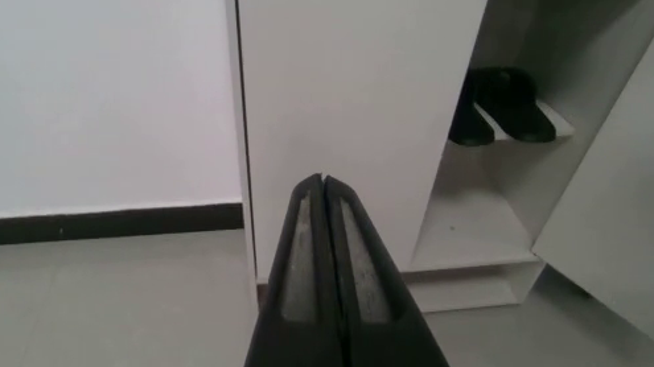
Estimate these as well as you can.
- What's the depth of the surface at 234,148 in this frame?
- 29.0 in.
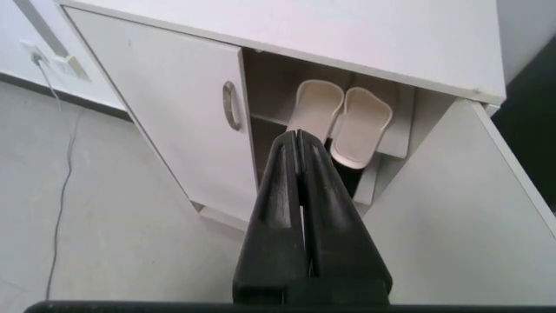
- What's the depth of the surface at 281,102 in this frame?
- 22.5 in.
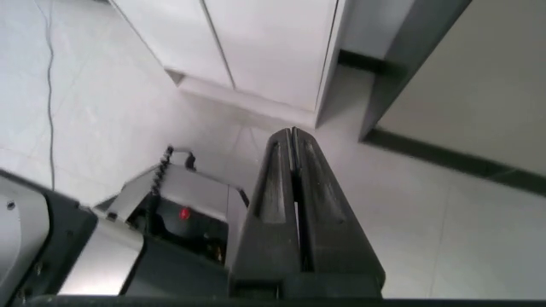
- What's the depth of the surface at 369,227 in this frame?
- 42.7 in.
